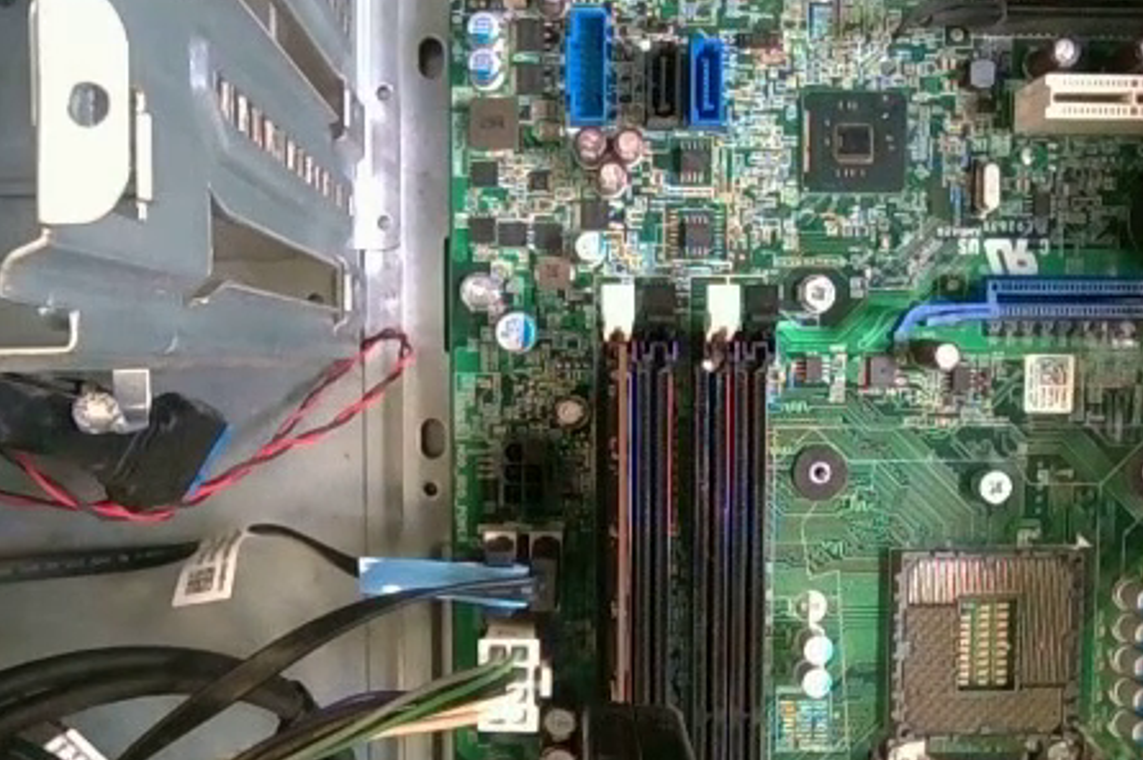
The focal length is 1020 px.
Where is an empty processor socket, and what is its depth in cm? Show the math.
Location: (985, 658)
Edge pixels: (895, 644), (1077, 644)
Span in pixels = 1077 − 895 = 182 px
True span ≈ 4.1 cm
Depth = focal length × true span ÷ span in pixels = 1020 × 4.1 ÷ 182 = 23.0 cm
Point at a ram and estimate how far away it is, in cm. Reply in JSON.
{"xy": [628, 540], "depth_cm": 21.2}
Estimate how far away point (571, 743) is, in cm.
21.3
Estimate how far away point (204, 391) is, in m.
0.223
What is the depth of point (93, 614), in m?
0.232
